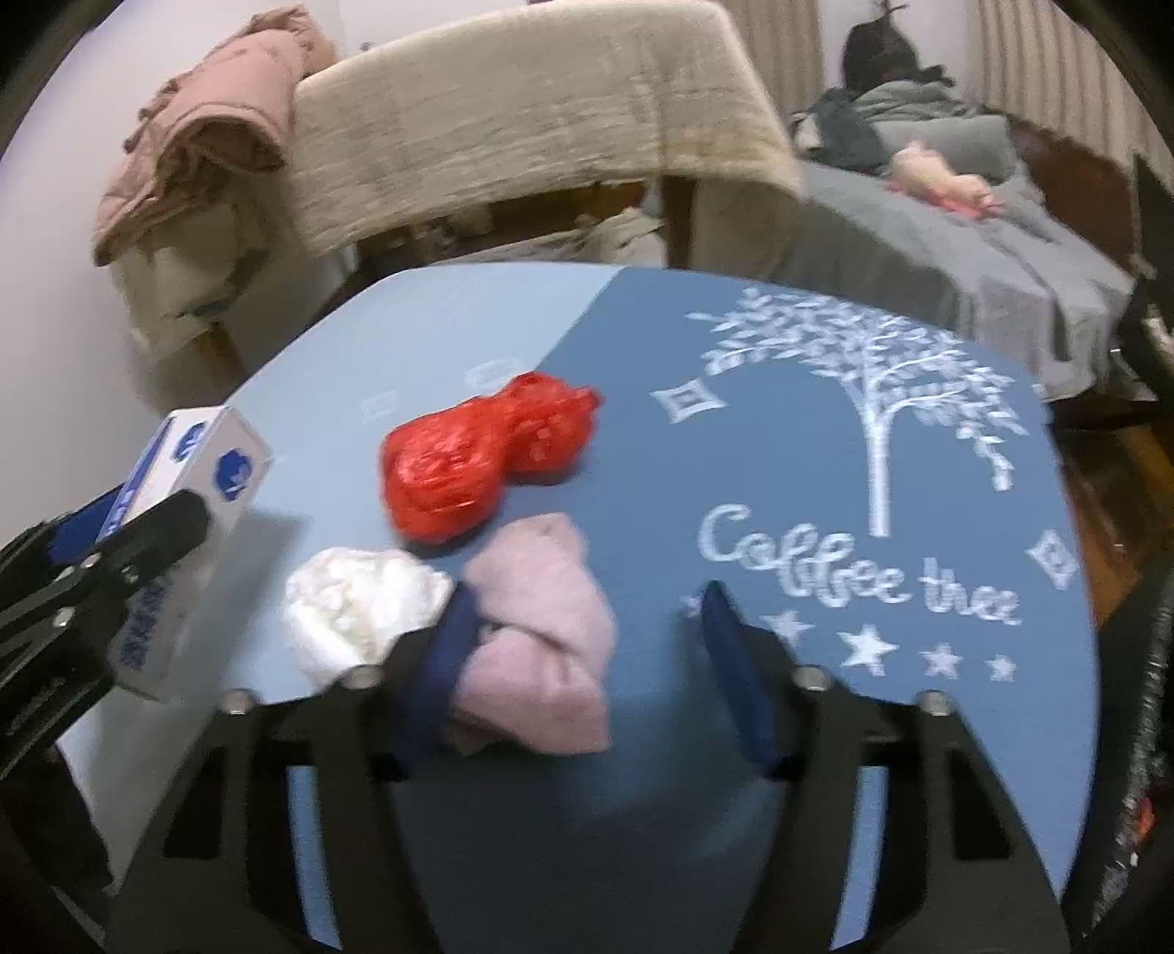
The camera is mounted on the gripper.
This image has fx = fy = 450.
the pink cloth distance to camera - 4 in.
